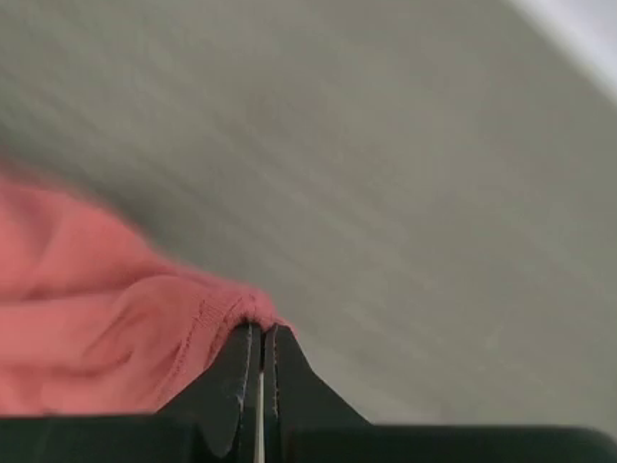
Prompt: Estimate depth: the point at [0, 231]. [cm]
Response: It's roughly 23 cm from the lens.

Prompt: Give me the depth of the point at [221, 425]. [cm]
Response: Estimated at 8 cm.

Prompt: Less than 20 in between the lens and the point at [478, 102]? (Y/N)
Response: Y

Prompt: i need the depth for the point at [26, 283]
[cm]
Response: The point at [26, 283] sits about 23 cm away.

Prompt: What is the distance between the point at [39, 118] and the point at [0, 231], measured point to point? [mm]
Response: 74 mm

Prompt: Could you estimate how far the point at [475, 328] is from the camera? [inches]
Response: Roughly 14 in from the viewpoint.

